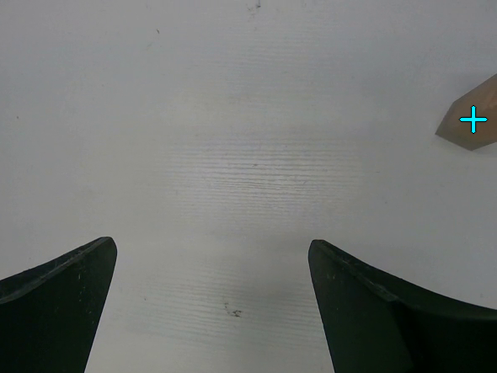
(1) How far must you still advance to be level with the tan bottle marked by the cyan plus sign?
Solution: 106 millimetres
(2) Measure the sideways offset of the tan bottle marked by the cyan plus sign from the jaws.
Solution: Right: 175 millimetres
